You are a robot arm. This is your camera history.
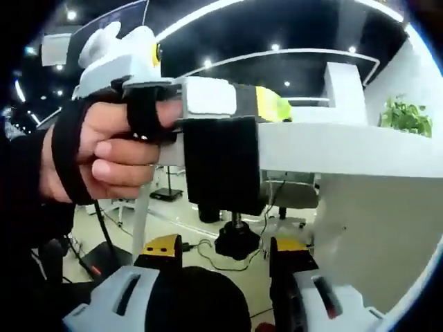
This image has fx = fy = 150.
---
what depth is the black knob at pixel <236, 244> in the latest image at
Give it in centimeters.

10.3

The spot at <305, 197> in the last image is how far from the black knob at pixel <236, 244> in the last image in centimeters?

91.7

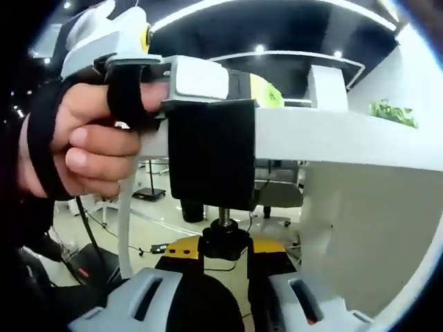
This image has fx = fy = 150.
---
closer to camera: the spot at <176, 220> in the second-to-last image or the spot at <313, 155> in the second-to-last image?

spot at <313, 155> in the second-to-last image

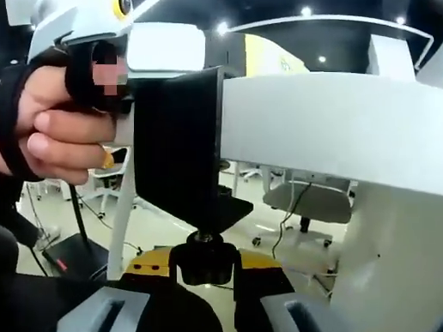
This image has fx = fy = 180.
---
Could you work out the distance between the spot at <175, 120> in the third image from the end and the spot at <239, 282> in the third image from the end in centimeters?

91.8

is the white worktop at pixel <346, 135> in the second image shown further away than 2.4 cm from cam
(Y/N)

Y

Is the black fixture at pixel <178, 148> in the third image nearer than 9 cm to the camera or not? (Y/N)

Y

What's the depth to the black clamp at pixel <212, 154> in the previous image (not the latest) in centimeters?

7.0

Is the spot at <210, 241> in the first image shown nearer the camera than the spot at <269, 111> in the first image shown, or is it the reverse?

spot at <269, 111> in the first image shown

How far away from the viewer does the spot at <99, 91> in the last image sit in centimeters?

6.1

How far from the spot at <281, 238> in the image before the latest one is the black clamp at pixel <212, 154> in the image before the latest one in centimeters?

122.4

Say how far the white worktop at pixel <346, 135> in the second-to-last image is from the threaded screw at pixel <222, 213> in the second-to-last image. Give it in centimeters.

8.9

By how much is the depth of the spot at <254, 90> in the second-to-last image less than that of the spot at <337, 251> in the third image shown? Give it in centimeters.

89.3

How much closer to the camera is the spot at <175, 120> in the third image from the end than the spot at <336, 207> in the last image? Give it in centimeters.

67.7

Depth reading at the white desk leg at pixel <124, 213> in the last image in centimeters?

60.9

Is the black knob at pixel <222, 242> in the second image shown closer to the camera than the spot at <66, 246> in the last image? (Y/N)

Y

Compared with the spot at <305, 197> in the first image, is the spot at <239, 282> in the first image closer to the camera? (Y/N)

Y

